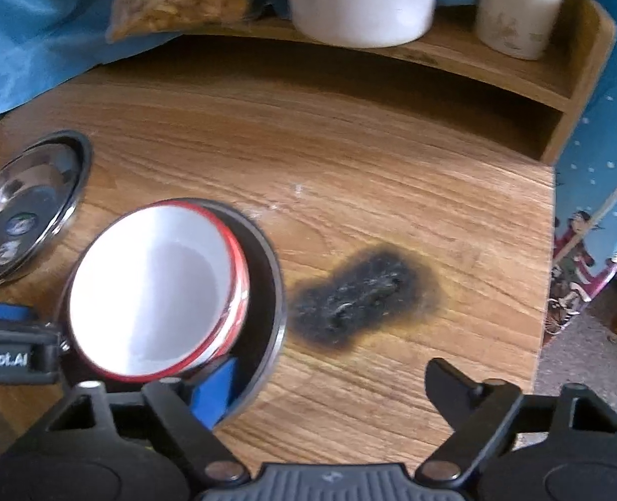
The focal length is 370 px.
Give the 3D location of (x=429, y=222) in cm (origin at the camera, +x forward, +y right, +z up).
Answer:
(23.4, 8.0, 1.9)

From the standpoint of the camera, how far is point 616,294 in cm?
93.2

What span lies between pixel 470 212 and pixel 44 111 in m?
0.52

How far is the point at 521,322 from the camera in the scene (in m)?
0.19

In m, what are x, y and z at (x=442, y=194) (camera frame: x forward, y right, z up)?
(0.247, 0.094, 0.041)

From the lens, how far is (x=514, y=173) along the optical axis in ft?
0.84

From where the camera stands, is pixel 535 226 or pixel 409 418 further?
pixel 535 226

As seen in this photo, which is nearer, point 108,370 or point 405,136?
point 108,370

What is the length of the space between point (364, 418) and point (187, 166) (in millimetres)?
227

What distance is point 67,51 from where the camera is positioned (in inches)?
15.49

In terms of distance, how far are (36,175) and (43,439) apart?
1.080 ft

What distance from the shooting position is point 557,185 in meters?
0.38

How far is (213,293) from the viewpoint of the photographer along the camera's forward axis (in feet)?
0.47

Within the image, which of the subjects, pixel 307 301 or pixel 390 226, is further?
pixel 390 226

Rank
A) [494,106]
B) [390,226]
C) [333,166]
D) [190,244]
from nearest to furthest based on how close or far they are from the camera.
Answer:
1. [190,244]
2. [390,226]
3. [333,166]
4. [494,106]

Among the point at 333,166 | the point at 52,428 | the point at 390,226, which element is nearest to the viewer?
the point at 52,428

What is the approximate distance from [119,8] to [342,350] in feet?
1.22

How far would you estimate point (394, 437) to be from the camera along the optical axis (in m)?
0.17

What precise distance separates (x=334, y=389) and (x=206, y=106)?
279mm

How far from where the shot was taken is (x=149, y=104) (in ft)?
1.12

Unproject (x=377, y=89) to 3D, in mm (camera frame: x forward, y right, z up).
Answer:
(320, 63, 153)

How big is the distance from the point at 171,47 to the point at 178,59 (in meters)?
0.04

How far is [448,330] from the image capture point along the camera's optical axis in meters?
0.19
